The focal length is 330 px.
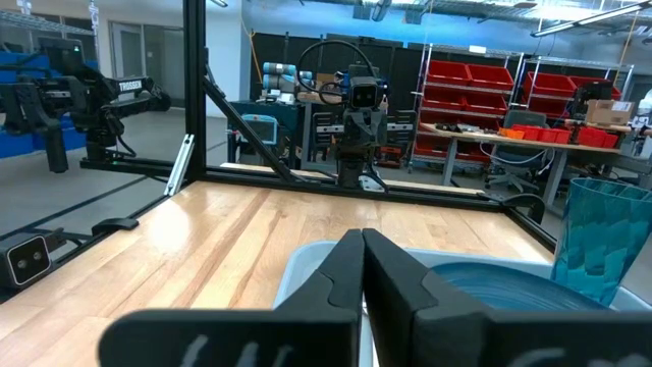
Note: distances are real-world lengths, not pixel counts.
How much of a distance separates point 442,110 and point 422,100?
222 millimetres

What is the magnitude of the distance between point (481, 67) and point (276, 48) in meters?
2.075

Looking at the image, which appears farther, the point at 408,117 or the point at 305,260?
the point at 408,117

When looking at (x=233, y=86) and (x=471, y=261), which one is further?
(x=233, y=86)

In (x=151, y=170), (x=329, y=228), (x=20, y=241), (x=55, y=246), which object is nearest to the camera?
(x=20, y=241)

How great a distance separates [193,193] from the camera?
67.7cm

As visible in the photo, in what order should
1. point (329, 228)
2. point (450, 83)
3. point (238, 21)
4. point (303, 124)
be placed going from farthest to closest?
point (238, 21), point (450, 83), point (303, 124), point (329, 228)

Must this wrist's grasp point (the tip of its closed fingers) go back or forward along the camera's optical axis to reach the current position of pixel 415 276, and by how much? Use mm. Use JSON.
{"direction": "back", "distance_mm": 39}

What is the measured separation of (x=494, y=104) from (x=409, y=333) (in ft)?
12.012

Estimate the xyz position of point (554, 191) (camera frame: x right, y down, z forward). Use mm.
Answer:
(2076, 61, 3007)

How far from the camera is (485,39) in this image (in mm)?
3897

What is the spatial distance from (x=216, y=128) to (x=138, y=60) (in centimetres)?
188.5

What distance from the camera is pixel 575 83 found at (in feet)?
10.427

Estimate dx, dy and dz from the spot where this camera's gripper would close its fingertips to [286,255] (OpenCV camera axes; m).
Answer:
(-0.071, 0.084, 0.367)

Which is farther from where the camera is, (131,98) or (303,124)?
(303,124)

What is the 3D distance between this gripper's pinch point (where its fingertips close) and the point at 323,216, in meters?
0.517

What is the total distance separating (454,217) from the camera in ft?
2.247

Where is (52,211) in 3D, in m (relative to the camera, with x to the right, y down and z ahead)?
(-1.865, 0.183, 2.209)

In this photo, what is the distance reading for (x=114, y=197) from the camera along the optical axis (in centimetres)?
257.6

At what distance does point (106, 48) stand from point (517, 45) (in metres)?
5.138

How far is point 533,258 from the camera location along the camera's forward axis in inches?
21.49

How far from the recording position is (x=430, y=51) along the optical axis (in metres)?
3.346

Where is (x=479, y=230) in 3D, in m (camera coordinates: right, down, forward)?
(0.291, 0.089, 0.634)

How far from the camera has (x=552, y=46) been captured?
149.68 inches

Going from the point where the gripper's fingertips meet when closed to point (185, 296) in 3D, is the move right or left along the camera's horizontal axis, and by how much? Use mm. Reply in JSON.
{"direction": "left", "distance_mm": 170}

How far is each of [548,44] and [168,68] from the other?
468.7 centimetres

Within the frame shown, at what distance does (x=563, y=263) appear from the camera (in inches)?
16.14
